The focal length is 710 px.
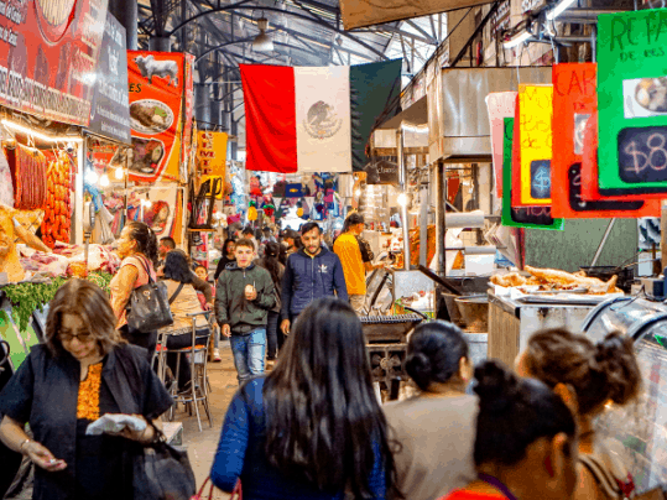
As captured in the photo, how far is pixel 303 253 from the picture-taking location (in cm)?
722

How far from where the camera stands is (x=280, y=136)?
12017 mm

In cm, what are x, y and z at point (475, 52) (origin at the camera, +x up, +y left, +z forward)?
(376, -271, 1361)

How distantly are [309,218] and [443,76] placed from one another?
2843 cm

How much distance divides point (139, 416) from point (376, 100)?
9.58m

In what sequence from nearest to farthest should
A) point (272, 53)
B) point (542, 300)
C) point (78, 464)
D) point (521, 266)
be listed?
point (78, 464)
point (542, 300)
point (521, 266)
point (272, 53)

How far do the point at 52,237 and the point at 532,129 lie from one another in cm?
479

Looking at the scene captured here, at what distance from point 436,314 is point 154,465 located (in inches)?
218

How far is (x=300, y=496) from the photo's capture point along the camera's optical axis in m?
2.31

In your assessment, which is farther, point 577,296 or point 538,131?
point 538,131

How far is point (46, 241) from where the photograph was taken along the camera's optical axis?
714cm

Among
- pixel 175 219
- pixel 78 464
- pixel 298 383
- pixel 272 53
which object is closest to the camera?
pixel 298 383

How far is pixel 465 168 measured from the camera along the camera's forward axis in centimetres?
1316

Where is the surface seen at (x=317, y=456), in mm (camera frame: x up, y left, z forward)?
(-638, 50, 2220)

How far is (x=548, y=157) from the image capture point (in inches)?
224

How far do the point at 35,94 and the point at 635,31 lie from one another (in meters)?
4.35

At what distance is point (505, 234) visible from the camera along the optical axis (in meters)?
8.72

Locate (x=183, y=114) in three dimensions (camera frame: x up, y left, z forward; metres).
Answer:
(2.20, 2.43, 11.51)

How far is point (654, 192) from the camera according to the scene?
3.87 meters

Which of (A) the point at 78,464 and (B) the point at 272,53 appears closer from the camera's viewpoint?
(A) the point at 78,464

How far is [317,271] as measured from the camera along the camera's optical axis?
23.4 ft

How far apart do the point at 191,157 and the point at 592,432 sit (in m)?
12.1

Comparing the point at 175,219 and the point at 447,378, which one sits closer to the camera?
the point at 447,378
